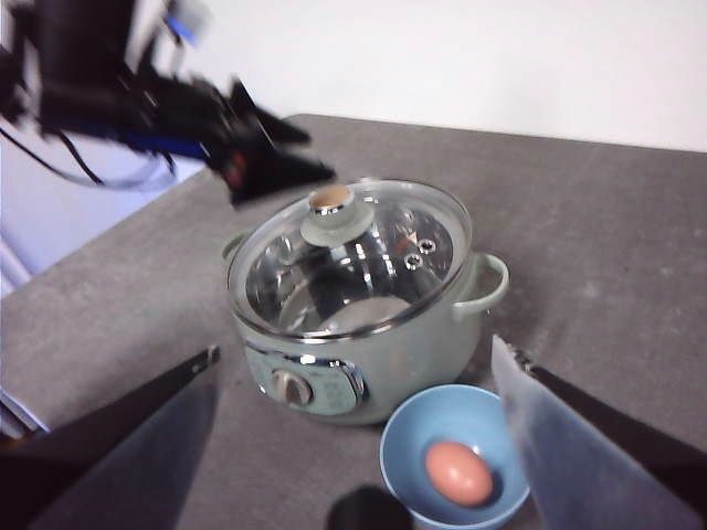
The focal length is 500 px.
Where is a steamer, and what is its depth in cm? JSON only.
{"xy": [408, 354], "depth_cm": 40.9}
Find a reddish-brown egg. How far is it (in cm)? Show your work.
Pixel: (460, 473)
Opposite edges: (439, 492), (477, 454)
Span in pixels = √((477 − 439)² + (492 − 454)²) = 54 px
Real span ≈ 4.2 cm
Distance from the camera = focal length × real span / span in pixels = 500 × 4.2 / 54 = 38.9 cm
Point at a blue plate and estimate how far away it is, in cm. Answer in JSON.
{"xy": [403, 441], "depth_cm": 41.9}
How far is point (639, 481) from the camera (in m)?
0.077
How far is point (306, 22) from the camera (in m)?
0.969
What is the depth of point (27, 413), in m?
0.581
